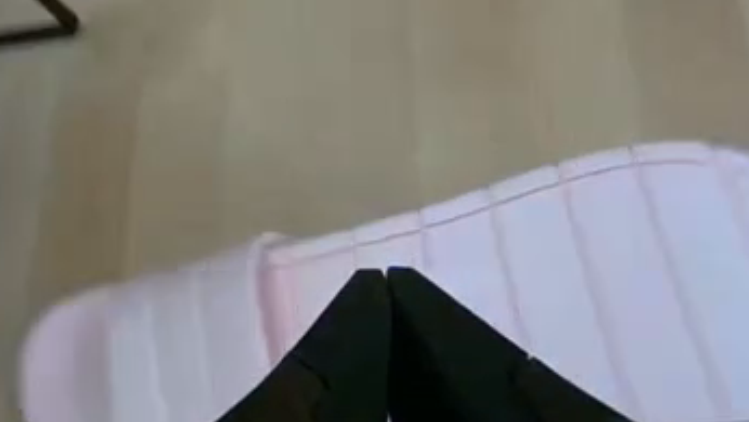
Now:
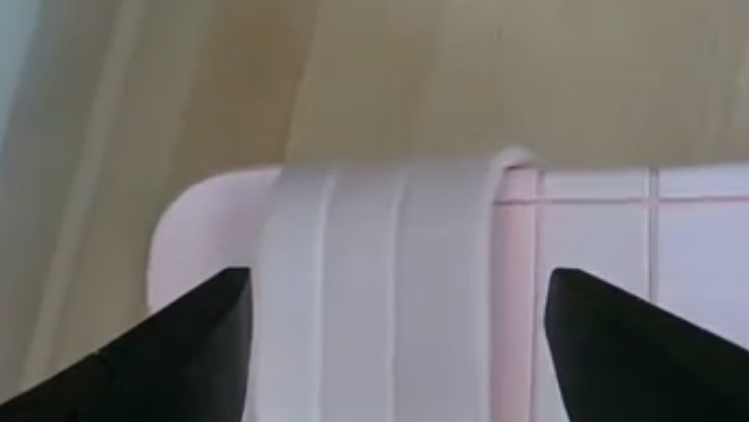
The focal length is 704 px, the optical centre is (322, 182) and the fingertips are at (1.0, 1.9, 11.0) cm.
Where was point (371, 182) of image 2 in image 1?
[178, 275]
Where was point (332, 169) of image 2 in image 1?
[152, 272]
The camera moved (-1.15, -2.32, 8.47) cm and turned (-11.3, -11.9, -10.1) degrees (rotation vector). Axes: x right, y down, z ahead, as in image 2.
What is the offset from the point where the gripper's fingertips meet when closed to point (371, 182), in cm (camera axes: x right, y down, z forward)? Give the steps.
Match in image 1: (178, 275)
Lens distortion: small
Corrected for the turn = (178, 275) rotated by (11.3, 11.9, 10.1) degrees = (325, 122)
Disparity in y = 122 - 182 = -60 px
Pixels from centre = 122 - 182 = -60 px
Depth = (focal length × move down - pixels from centre × move ahead) / disparity = (704 × (-2.32) - (-60) × 8.47) / (-60) = (-1633.28 - (-508.2)) / (-60) = -1125.08 / (-60) = 18.8 cm
Right of the camera = (x - centre x) × depth / focal length = (371 - 322) × 18.8 / 704 = 1.3 cm
Down from the camera = (y - centre y) × depth / focal length = (182 - 182) × 18.8 / 704 = 0.0 cm
From the fingertips = (right, down, depth) - fingertips = (1.3, 0.0, 18.8) - (1.0, 1.9, 11.0) = (0.3, -1.9, 7.8) cm
Would the fingertips close on that exact spot? no
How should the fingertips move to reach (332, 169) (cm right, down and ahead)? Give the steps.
Match in image 1: (152, 272)
Lens distortion: small
Corrected for the turn = (152, 272) rotated by (11.3, 11.9, 10.1) degrees = (301, 115)
Disparity in y = 115 - 169 = -54 px
Pixels from centre = 115 - 182 = -67 px
Depth = (focal length × move down - pixels from centre × move ahead) / disparity = (704 × (-2.32) - (-67) × 8.47) / (-54) = (-1633.28 - (-567.49)) / (-54) = -1065.79 / (-54) = 19.7 cm
Right of the camera = (x - centre x) × depth / focal length = (332 - 322) × 19.7 / 704 = 0.3 cm
Down from the camera = (y - centre y) × depth / focal length = (169 - 182) × 19.7 / 704 = -0.4 cm
From the fingertips = (right, down, depth) - fingertips = (0.3, -0.4, 19.7) - (1.0, 1.9, 11.0) = (-0.7, -2.3, 8.7) cm
Would the fingertips close on that exact spot? no
